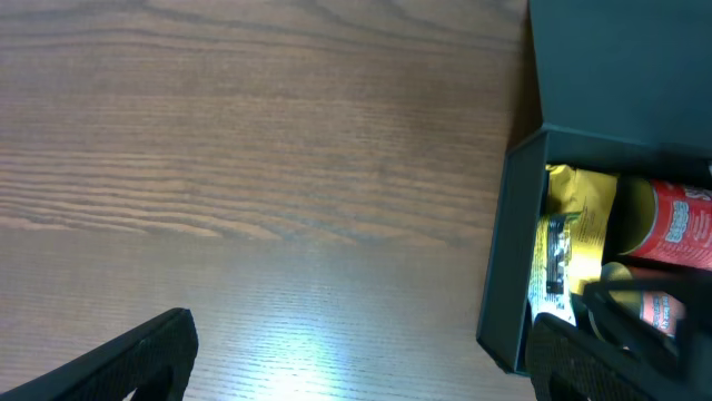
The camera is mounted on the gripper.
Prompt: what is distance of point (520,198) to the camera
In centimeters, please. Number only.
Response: 29.9

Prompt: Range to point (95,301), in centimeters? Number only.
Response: 35.6

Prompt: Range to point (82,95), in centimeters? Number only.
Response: 37.8

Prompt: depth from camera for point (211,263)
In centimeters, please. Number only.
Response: 35.4

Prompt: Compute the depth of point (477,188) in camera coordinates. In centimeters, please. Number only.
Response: 34.8

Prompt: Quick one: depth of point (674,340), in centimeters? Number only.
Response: 19.4

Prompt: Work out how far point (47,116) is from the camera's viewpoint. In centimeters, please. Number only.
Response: 37.8

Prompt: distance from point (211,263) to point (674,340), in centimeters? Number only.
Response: 35.4

